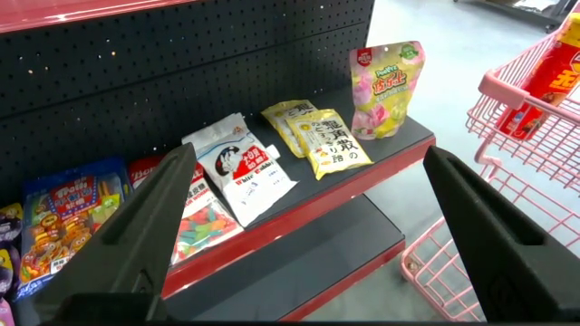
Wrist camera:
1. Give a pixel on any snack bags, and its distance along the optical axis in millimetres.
(237, 167), 566 mm
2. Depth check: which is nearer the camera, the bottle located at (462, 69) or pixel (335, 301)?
not in view
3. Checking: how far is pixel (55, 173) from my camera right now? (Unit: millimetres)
roughly 562 mm
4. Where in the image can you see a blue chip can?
not in the image
